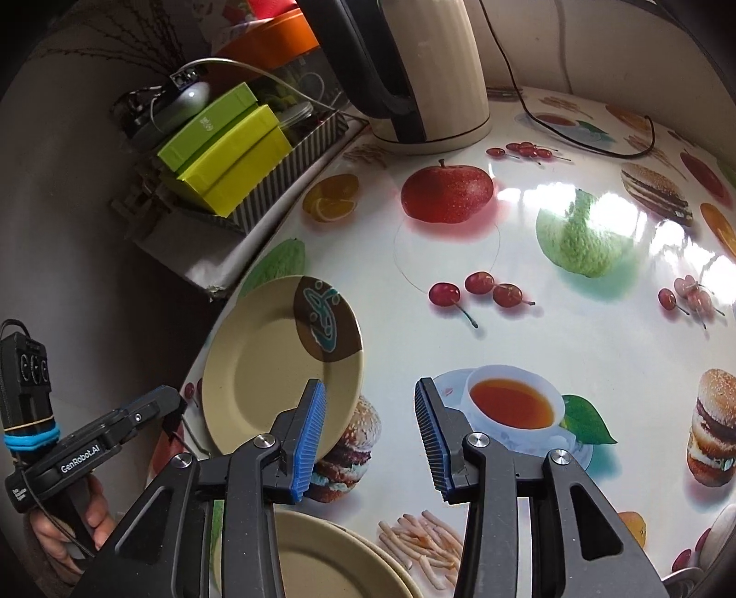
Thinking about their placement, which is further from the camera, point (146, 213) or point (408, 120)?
point (146, 213)

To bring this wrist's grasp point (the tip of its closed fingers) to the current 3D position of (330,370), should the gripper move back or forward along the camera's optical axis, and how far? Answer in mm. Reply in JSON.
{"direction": "forward", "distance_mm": 44}

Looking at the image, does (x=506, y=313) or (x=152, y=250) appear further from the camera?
(x=152, y=250)

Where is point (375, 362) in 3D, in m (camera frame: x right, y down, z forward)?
(0.005, 0.032, 0.178)

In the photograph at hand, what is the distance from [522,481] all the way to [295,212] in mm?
299

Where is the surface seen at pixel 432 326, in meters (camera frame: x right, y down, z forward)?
(0.040, 0.009, 0.175)

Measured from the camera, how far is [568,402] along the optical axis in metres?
0.12

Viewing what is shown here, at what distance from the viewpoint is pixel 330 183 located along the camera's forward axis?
285mm

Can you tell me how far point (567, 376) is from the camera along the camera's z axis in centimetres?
12.9

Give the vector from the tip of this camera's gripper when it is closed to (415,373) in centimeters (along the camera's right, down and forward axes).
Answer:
(2.7, 0.0, 3.6)

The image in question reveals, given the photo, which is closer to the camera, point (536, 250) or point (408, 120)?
point (536, 250)

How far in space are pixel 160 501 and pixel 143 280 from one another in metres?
0.95

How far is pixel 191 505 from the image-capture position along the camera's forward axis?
0.163 feet

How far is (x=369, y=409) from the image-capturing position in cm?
16.6

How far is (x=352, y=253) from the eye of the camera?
0.23 metres

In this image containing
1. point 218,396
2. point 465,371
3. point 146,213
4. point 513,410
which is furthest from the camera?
point 146,213

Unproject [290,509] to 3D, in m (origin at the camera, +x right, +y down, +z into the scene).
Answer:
(-0.052, 0.132, 0.151)

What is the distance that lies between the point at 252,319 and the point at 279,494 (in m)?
0.18

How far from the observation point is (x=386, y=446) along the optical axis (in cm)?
15.2

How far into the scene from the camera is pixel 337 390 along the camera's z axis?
161 mm

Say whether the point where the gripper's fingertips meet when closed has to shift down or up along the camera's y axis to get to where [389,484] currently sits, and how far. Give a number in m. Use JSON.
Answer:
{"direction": "down", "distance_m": 0.061}

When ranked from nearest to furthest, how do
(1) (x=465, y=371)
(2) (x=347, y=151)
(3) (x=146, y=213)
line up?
1. (1) (x=465, y=371)
2. (2) (x=347, y=151)
3. (3) (x=146, y=213)

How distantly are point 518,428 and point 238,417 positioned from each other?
0.19m

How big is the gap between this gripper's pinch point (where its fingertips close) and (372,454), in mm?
52

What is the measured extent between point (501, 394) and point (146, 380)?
108.5 cm

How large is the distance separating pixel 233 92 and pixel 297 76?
0.12 meters

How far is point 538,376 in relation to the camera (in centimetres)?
13.7
